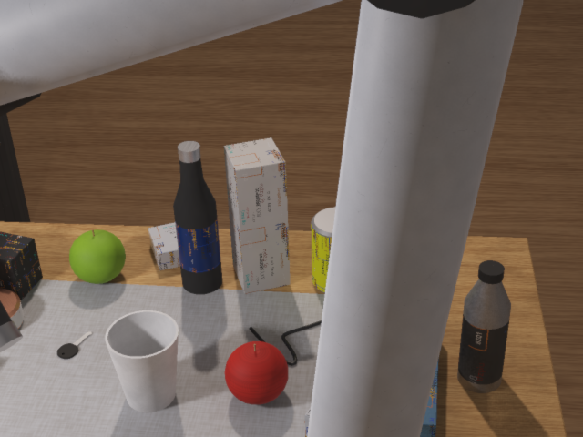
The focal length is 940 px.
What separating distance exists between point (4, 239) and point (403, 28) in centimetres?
105.9

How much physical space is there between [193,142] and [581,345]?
1593mm

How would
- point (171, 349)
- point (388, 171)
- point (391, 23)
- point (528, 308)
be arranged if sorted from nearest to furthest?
1. point (391, 23)
2. point (388, 171)
3. point (171, 349)
4. point (528, 308)

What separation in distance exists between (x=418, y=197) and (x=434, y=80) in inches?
2.66

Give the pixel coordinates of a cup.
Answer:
(149,371)

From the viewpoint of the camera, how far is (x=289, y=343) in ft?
4.185

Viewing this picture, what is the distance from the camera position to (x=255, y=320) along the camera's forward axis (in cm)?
131.7

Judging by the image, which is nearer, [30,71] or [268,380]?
[30,71]

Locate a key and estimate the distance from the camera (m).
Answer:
(71, 348), 1.276 m

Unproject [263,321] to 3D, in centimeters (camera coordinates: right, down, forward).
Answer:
(-3.9, 14.5, 131.5)

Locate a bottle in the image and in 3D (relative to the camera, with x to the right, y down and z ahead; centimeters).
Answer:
(196, 225), at (-13.2, 0.9, 130.3)

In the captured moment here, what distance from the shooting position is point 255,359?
3.758ft

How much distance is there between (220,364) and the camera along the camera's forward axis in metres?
1.245

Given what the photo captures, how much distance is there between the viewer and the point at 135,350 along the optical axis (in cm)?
119.8

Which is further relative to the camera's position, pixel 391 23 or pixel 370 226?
pixel 370 226

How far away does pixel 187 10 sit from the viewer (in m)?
0.484

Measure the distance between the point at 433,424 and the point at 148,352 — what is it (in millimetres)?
373

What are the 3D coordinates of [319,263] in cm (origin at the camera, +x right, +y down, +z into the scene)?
(4.0, 6.4, 133.6)

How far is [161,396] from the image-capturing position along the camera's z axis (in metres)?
1.164

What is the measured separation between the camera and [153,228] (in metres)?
1.460
